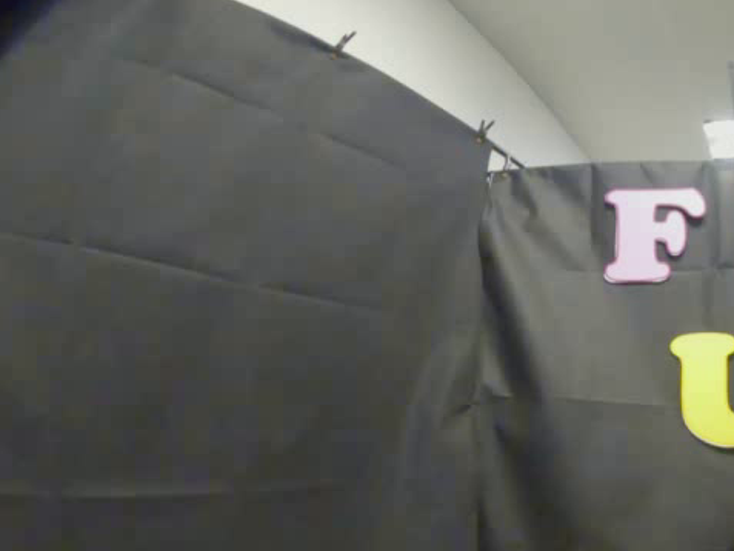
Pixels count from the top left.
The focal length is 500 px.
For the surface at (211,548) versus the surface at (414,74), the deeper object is the surface at (414,74).
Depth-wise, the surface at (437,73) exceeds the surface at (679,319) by 95.9 centimetres.
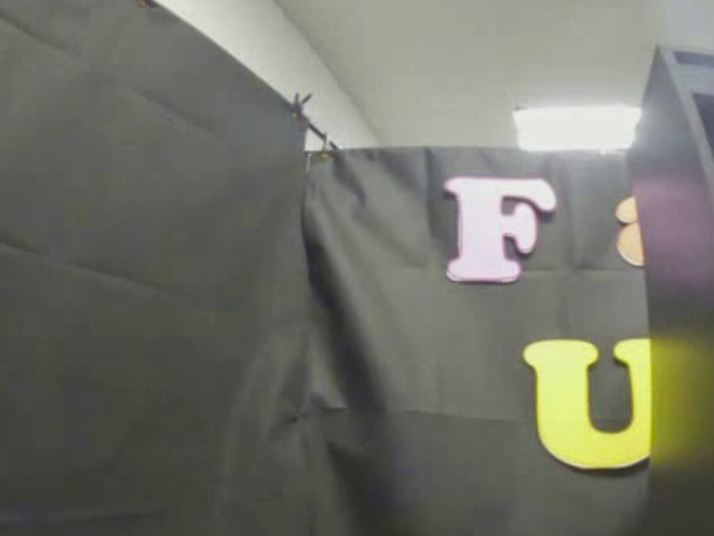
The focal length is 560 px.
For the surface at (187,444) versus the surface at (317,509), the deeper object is the surface at (317,509).
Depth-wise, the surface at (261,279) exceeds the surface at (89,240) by 38.3 centimetres.
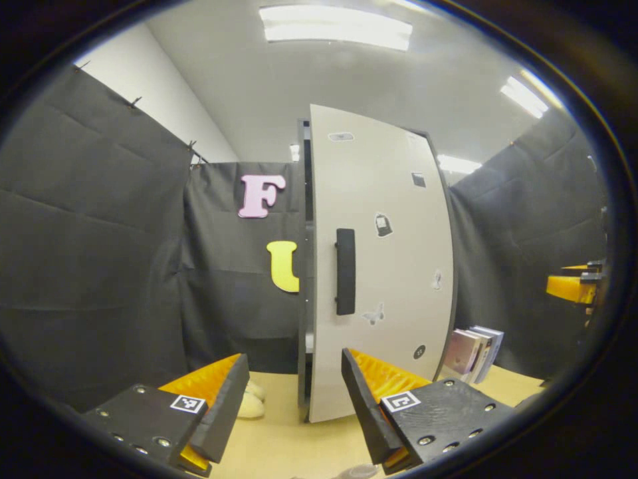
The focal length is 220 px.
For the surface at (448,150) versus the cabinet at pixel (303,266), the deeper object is the surface at (448,150).
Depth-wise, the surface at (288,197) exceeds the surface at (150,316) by 59.6 centimetres.
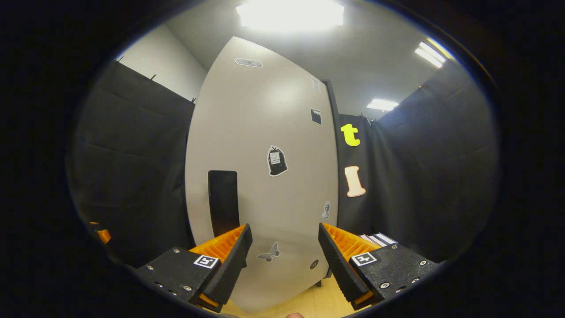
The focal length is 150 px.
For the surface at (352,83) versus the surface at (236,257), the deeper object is the surface at (352,83).
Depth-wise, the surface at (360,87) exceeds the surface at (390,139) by 99.1 centimetres.
